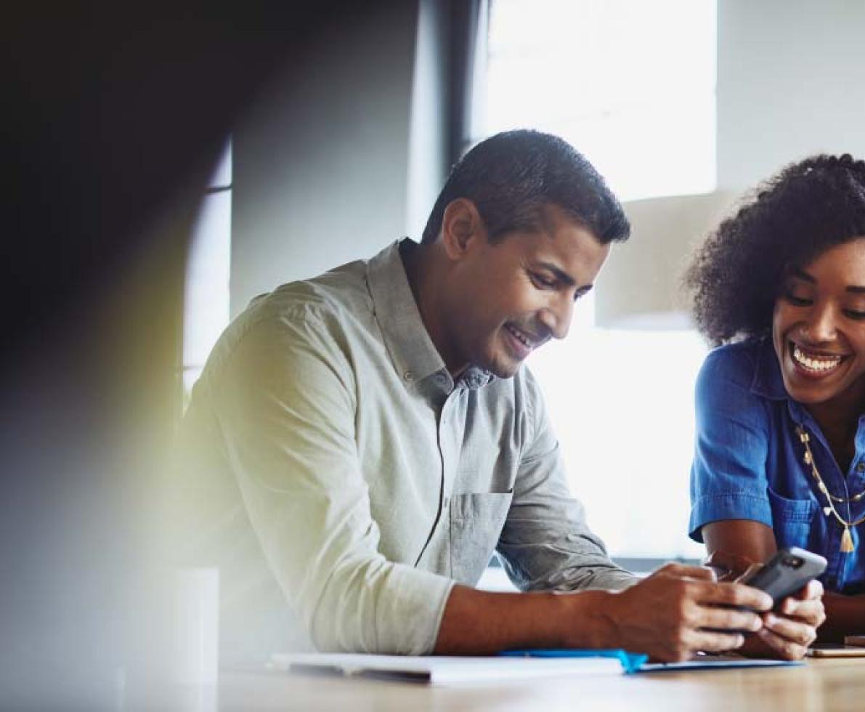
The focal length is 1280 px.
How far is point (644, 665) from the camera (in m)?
1.29
